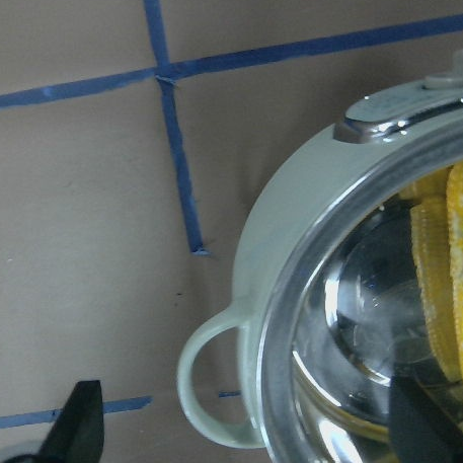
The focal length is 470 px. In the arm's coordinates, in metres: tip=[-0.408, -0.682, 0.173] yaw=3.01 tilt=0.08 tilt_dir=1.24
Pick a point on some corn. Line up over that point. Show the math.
Corn: pixel (429, 217)
Going straight down, the gripper lands at: (235, 324)
Gap right in the picture ~ 0.118 m
Gap up in the picture ~ 0.034 m
Picture right, in the arm's axes = (cos(yaw), sin(yaw)) = (cos(3.01), sin(3.01)) = (-0.991, 0.131)
Picture up, in the arm's axes = (-sin(yaw), cos(yaw)) = (-0.131, -0.991)
Move = gap right * picture right + gap up * picture up = 0.118 * (-0.991, 0.131) + 0.034 * (-0.131, -0.991) = (-0.121, -0.018) m
Goal = tip + move = (-0.408, -0.682) + (-0.121, -0.018) = (-0.529, -0.700) m
Distance to move = sqrt((-0.121)**2 + (-0.018)**2) = 0.122 m
Lined up before moving (within 0.02 m)? 0.122 >= 0.02, so no
